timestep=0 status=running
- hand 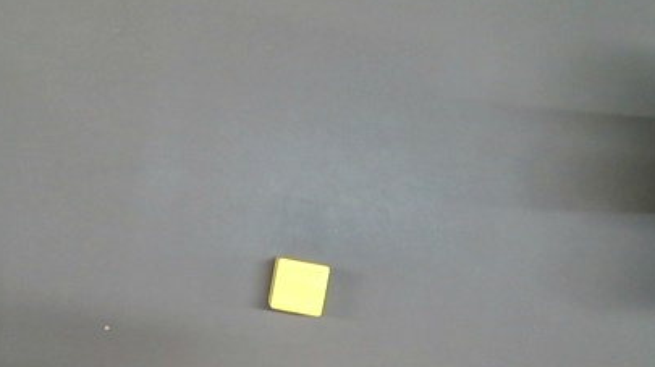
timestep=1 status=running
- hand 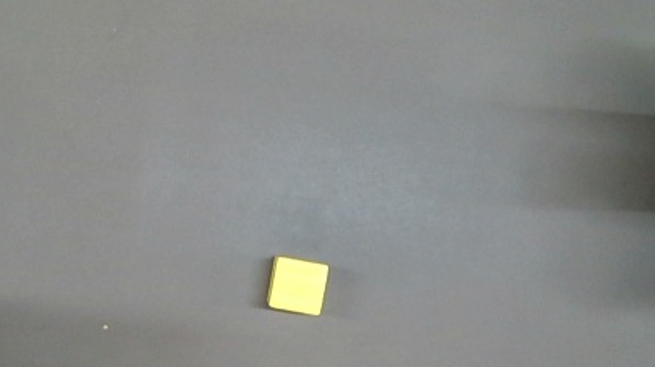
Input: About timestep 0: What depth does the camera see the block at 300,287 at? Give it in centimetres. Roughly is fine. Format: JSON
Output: {"value_cm": 60}
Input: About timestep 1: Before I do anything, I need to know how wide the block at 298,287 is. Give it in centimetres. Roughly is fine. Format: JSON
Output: {"value_cm": 6}
